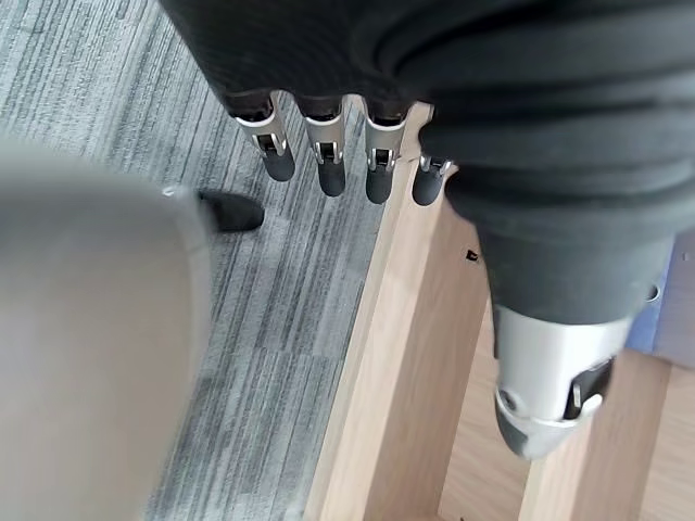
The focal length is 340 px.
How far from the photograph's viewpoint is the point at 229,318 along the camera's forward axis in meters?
0.626

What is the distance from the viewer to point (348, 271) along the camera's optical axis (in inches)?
29.69

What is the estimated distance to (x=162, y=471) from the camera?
1.907 feet

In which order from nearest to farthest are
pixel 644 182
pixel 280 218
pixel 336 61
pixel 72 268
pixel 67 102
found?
pixel 644 182, pixel 336 61, pixel 72 268, pixel 67 102, pixel 280 218

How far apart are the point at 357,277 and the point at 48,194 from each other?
618mm

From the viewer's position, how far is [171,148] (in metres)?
0.563

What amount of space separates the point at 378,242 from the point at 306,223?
6.60 inches

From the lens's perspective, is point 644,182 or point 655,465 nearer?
point 644,182

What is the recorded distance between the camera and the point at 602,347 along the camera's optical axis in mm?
65

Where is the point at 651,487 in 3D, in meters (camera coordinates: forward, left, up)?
(0.507, -0.443, -0.314)

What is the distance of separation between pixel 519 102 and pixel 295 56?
0.158 feet

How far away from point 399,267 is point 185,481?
0.565m

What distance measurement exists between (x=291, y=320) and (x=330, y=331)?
0.095m

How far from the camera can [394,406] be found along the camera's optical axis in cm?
75.1

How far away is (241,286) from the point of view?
2.080ft

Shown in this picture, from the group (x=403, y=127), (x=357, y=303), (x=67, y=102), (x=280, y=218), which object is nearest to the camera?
(x=403, y=127)

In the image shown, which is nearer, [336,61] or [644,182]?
[644,182]

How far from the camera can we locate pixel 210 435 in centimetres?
61.9

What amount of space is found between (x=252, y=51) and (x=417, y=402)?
2.632 feet

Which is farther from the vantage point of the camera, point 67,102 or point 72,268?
point 67,102

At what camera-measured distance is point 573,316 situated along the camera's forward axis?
6.2 centimetres

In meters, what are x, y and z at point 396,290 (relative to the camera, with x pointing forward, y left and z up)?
(0.737, -0.091, -0.025)

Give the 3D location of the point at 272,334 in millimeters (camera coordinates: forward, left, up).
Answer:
(670, 163, -110)
